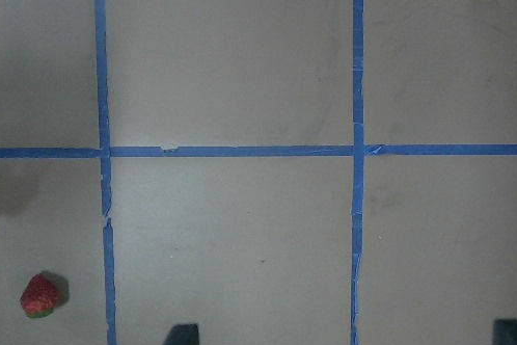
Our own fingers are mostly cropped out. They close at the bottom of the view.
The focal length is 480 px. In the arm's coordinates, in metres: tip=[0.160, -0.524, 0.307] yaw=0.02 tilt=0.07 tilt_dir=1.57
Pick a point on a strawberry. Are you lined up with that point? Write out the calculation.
Strawberry: at (38, 300)
Spot straight below the gripper: (322, 210)
Gap right in the picture: about -0.268 m
Gap up in the picture: about -0.078 m
Picture right, in the arm's axes = (cos(yaw), sin(yaw)) = (cos(0.02), sin(0.02)) = (1.000, 0.020)
Picture up, in the arm's axes = (-sin(yaw), cos(yaw)) = (-0.020, 1.000)
Move = gap right * picture right + gap up * picture up = -0.268 * (1.000, 0.020) + (-0.078) * (-0.020, 1.000) = (-0.266, -0.083) m
Target = tip + move = (0.160, -0.524) + (-0.266, -0.083) = (-0.106, -0.607) m
Distance to move = sqrt((-0.266)^2 + (-0.083)^2) = 0.279 m
Lined up (within 0.02 m)? 0.279 >= 0.02, so no
